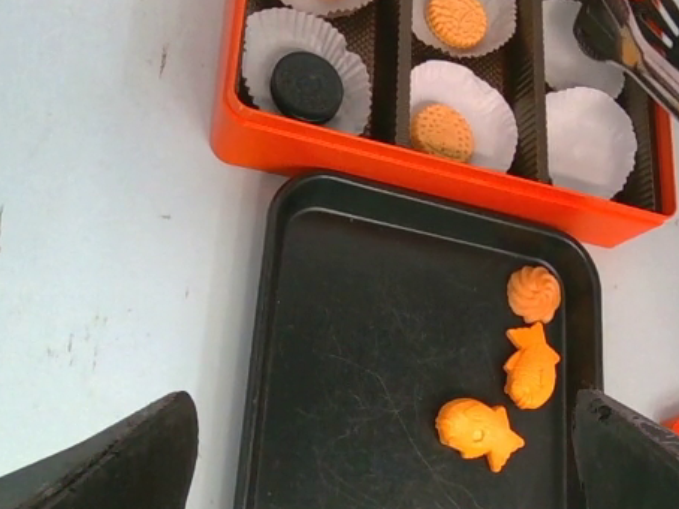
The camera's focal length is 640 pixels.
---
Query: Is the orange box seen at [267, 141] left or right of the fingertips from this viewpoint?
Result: left
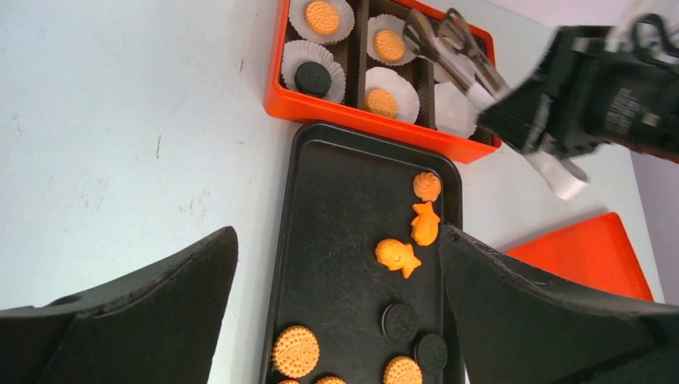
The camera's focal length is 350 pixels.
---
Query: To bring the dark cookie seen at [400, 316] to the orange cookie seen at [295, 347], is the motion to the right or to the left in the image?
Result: left
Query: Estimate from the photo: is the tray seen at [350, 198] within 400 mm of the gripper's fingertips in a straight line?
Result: yes
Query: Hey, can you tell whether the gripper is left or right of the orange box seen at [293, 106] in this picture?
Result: right
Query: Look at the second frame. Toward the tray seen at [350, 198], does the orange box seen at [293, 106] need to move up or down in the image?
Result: down
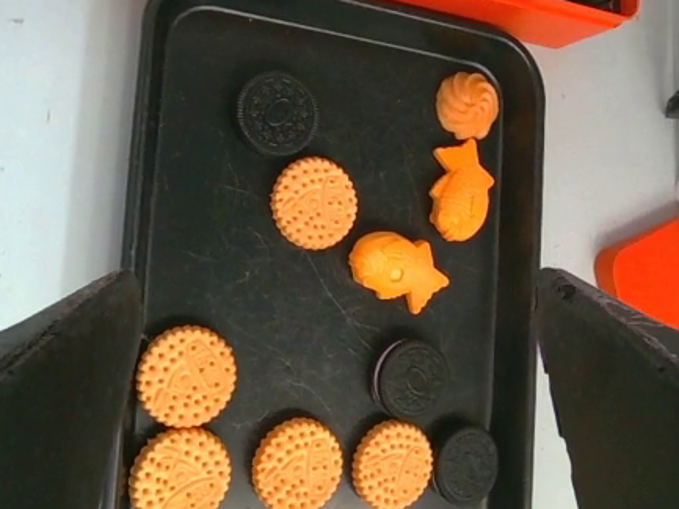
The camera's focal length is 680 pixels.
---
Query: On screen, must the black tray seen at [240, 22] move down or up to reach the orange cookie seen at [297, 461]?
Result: down
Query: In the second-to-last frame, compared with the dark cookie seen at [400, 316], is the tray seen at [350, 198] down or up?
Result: up
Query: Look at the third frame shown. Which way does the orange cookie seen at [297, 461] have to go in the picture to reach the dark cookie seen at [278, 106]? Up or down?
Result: up
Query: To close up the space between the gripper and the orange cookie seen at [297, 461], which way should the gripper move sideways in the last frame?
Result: left
